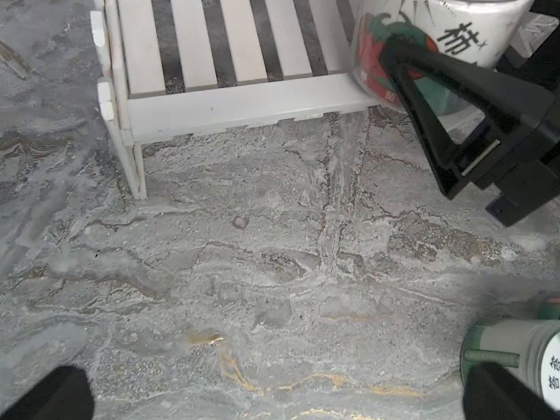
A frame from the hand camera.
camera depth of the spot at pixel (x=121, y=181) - 34.7 cm
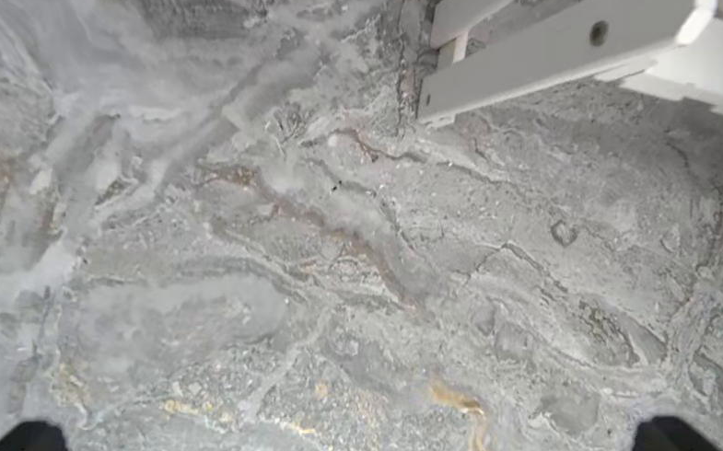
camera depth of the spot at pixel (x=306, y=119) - 27.8 cm
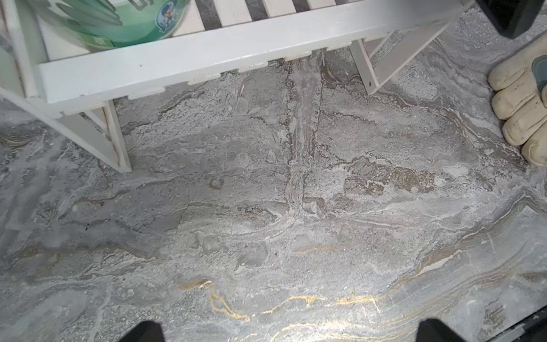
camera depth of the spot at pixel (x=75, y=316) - 24.2 cm
